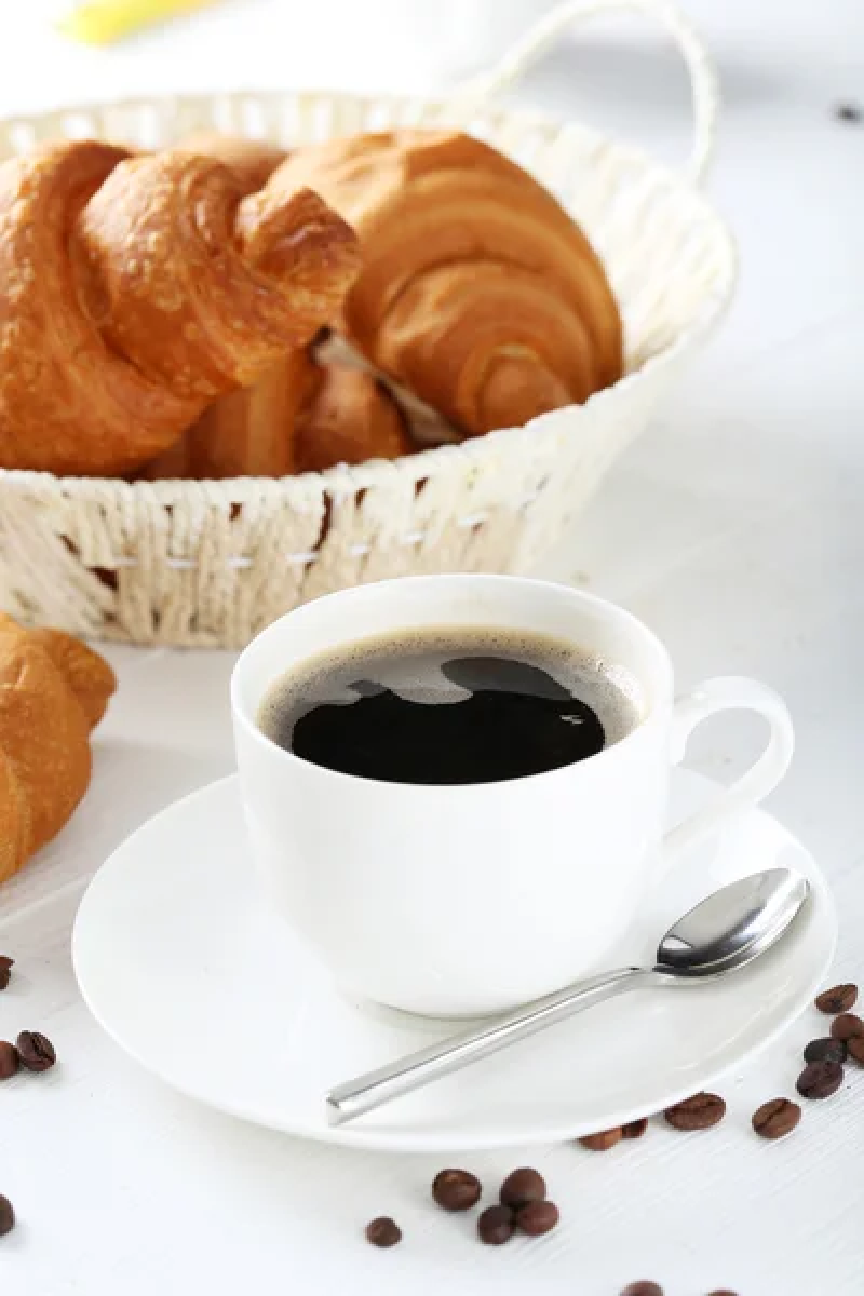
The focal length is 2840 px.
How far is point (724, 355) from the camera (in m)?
0.924
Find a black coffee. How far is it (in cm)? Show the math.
Position in the image: (450, 705)
Opposite edges: (260, 718), (636, 700)
Size in pixels = √((636 - 260)² + (718 - 700)²) = 376 px
True size ≈ 7.5 cm
Distance = focal length · true size / size in pixels = 2840 · 7.5 / 376 = 56.6 cm
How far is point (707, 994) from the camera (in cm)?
55.2
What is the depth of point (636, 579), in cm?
77.2
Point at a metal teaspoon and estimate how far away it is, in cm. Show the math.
Position in the image: (677, 964)
Opposite edges: (327, 1115), (806, 891)
Size in pixels = √((806 - 327)² + (1115 - 891)²) = 529 px
True size ≈ 10.5 cm
Distance = focal length · true size / size in pixels = 2840 · 10.5 / 529 = 56.4 cm
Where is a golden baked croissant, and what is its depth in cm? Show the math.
Position in the image: (465, 277)
Opposite edges: (331, 143), (586, 398)
Size in pixels = √((586 - 331)² + (398 - 143)²) = 361 px
True size ≈ 9.6 cm
Distance = focal length · true size / size in pixels = 2840 · 9.6 / 361 = 75.5 cm
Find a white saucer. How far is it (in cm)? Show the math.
Position in the image: (314, 1037)
Opposite edges: (81, 979), (793, 1018)
Size in pixels = √((793 - 81)² + (1018 - 979)²) = 713 px
True size ≈ 13.8 cm
Distance = focal length · true size / size in pixels = 2840 · 13.8 / 713 = 55.0 cm
